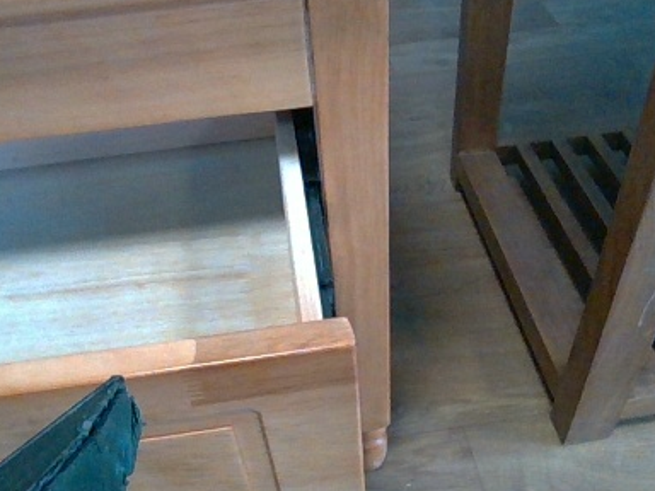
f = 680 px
(1) how much further does the gripper need to advance to be level with the drawer near (162, 275)
Solution: about 0.27 m
(2) Is the drawer near (162, 275) located on the left relative to the gripper in this image?
Solution: yep
